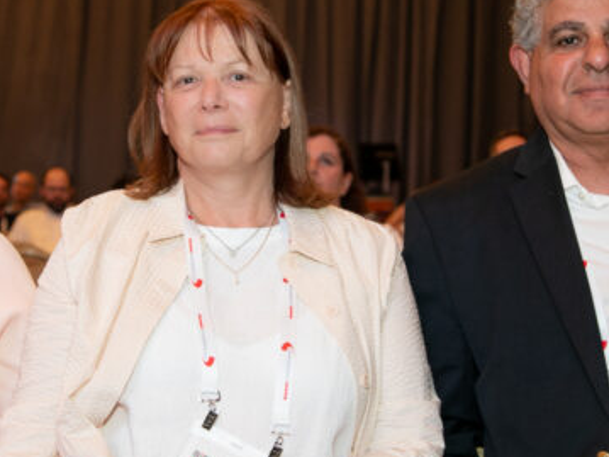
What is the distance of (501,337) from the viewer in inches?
77.6

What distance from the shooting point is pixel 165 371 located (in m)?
1.82

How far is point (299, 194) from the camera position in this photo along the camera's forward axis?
6.97ft

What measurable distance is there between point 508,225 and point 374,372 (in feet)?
1.34

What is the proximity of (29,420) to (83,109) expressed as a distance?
8623 mm

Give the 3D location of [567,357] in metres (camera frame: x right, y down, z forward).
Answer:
(0.48, 0.24, 1.94)

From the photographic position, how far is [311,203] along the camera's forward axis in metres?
2.12

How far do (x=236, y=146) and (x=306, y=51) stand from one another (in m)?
8.79

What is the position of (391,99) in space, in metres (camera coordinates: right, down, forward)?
(0.90, -1.35, 10.82)

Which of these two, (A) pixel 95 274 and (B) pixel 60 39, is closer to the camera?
(A) pixel 95 274

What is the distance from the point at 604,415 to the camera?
6.23 ft

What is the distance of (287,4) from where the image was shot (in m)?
10.5

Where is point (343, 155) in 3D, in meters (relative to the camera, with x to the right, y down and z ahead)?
(0.19, -0.37, 5.23)

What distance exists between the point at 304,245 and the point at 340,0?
8.92 meters

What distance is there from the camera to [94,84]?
10.1 m

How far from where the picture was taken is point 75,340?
1842 millimetres

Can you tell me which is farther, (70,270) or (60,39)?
(60,39)

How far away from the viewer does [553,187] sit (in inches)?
83.4

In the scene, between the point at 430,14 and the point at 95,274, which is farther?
the point at 430,14

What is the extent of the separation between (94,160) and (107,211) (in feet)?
27.4

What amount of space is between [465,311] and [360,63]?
890 centimetres
